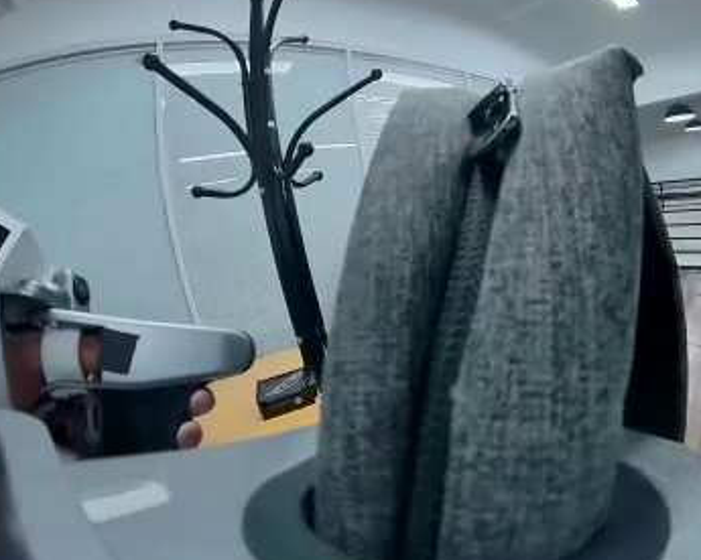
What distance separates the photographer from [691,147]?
2478 mm

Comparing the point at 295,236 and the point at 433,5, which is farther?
the point at 433,5

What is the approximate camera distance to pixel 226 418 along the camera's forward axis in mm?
1004

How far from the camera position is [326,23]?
61.55 inches

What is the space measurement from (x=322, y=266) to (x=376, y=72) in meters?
1.340

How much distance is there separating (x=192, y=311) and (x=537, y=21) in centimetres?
357.2

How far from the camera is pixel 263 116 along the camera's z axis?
455 millimetres

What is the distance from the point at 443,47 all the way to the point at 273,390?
2431mm

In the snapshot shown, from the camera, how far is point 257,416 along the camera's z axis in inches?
38.41

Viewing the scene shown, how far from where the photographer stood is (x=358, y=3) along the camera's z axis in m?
1.608

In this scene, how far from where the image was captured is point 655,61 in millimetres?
1576

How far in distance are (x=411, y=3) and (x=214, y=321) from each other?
2.396 meters

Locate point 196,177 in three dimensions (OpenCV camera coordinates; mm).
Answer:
(-755, -464, 1464)

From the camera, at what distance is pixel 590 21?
1.737 m

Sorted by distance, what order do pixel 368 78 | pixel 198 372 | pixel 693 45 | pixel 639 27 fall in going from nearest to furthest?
pixel 198 372
pixel 368 78
pixel 693 45
pixel 639 27

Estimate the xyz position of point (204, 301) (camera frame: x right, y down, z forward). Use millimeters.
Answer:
(-703, 104, 1528)

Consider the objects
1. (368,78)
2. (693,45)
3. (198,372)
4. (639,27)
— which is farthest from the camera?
(639,27)

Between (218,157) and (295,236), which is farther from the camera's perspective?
(218,157)

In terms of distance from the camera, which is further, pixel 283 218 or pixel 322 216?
pixel 322 216

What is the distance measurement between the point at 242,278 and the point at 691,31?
164.16 inches

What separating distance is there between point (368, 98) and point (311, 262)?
105.0 centimetres

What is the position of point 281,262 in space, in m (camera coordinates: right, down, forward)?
(-0.104, -0.025, 0.484)

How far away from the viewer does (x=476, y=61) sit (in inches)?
79.70
